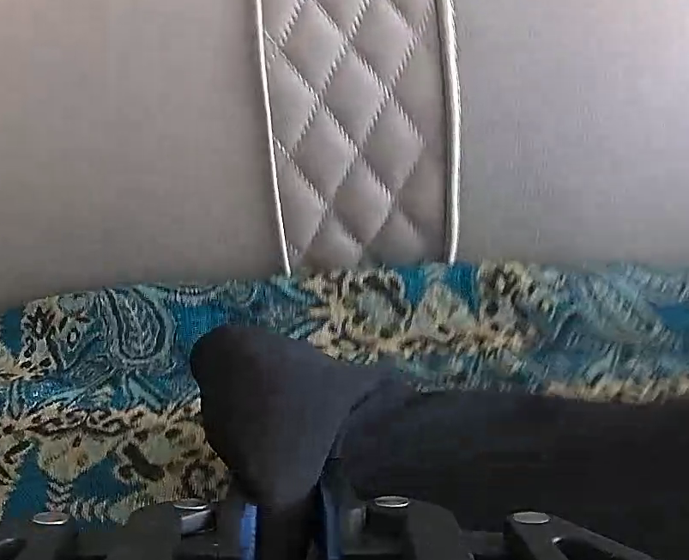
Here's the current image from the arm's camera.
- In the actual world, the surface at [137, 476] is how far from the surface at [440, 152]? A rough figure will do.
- The distance from the surface at [137, 476] to the surface at [440, 152] is 19 cm.
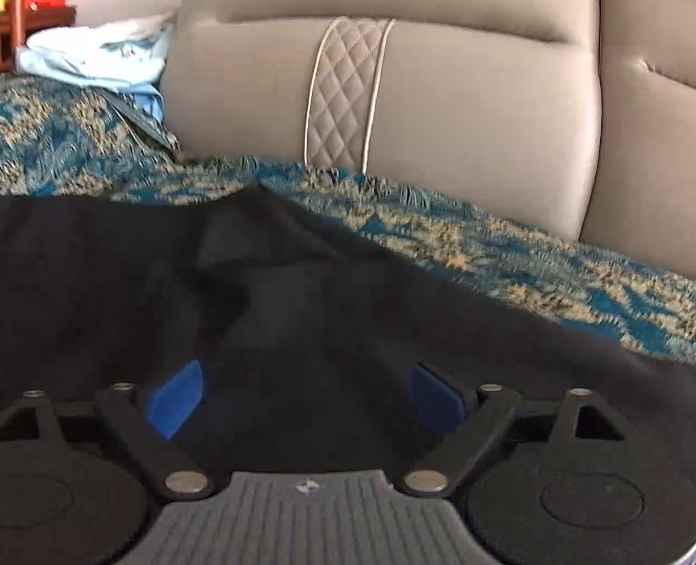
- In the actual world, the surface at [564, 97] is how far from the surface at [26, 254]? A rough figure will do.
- The distance from the surface at [564, 97] to the surface at [26, 254] is 59 cm.
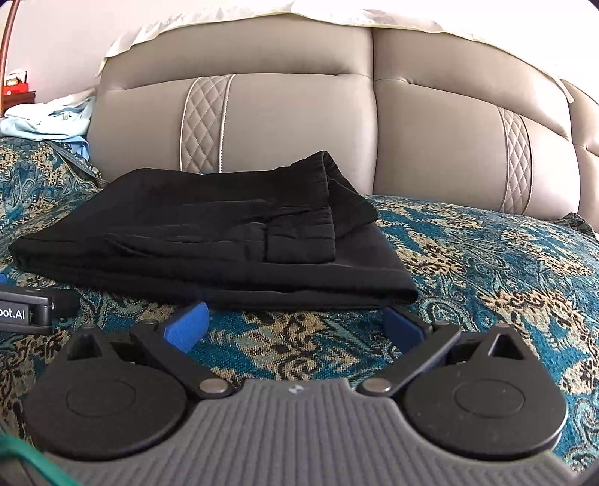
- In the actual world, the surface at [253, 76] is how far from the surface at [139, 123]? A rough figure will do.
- The distance from the surface at [253, 76] to the surface at [139, 123] is 26 cm.
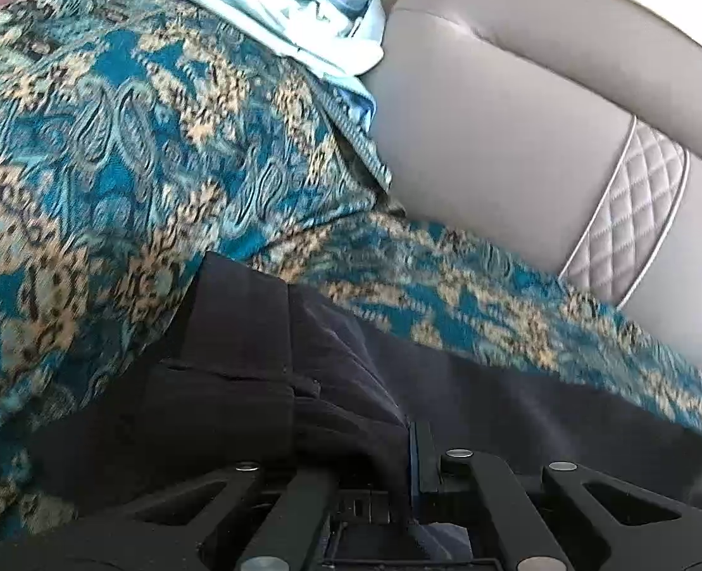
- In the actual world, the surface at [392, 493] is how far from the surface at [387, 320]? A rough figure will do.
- The distance from the surface at [392, 493] to the surface at [387, 320] is 24 cm.
